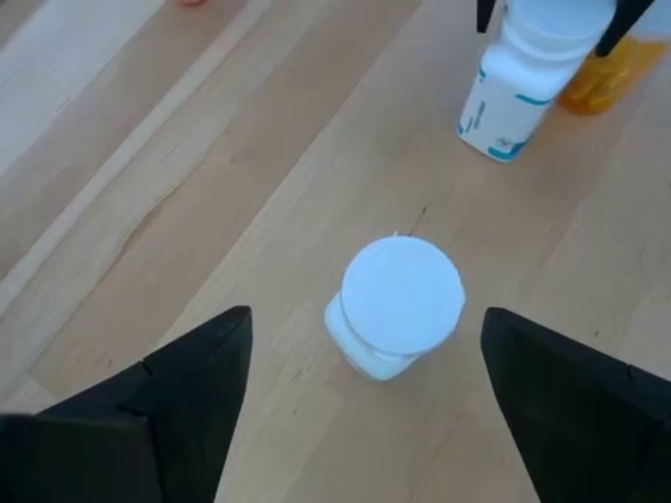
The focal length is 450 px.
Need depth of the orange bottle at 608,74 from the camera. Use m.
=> 0.227
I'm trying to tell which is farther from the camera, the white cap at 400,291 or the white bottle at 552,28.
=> white bottle
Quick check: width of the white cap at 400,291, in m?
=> 0.039
